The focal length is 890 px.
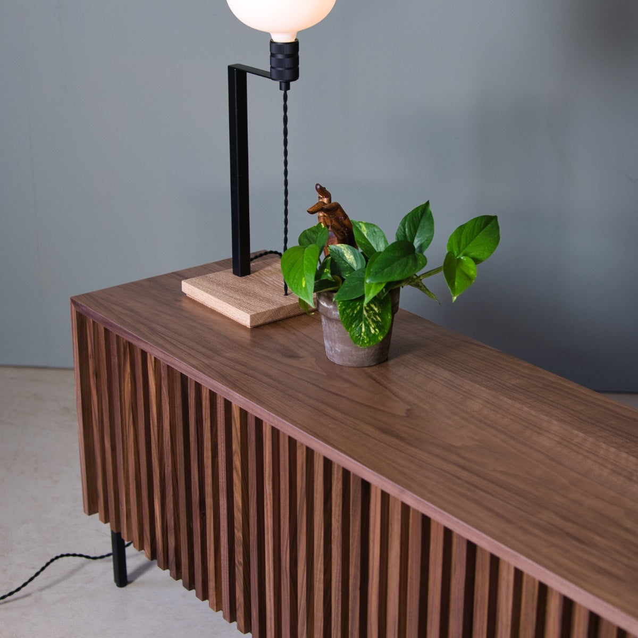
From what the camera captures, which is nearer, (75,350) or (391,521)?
(391,521)

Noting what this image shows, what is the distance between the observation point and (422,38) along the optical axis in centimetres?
277

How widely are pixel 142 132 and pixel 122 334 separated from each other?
1.37m

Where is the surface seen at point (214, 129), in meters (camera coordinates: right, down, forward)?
(-0.35, -0.63, 2.96)

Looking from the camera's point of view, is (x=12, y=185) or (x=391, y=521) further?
(x=12, y=185)

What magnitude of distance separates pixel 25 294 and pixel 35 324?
0.12 m

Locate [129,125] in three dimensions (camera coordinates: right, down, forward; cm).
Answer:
(-63, -65, 301)

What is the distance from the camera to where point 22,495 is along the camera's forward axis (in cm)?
266

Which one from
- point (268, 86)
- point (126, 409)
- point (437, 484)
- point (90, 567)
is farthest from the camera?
point (268, 86)

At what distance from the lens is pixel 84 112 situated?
301 cm

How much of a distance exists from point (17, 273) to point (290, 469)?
208 cm

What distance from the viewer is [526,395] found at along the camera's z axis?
59.6 inches

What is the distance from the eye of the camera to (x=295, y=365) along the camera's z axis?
164cm

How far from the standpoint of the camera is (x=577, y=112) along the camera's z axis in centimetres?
280

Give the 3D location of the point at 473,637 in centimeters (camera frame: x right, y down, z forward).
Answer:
(22, 46, 130)

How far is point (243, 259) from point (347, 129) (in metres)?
1.06

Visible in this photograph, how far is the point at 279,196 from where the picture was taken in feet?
9.95

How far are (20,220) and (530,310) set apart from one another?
182 cm

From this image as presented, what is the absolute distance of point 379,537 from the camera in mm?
1391

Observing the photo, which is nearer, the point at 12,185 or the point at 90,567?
the point at 90,567

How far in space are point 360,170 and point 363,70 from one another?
323 mm

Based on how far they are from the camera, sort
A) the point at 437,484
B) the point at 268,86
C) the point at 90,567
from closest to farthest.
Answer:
the point at 437,484
the point at 90,567
the point at 268,86

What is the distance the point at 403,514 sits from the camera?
52.8 inches
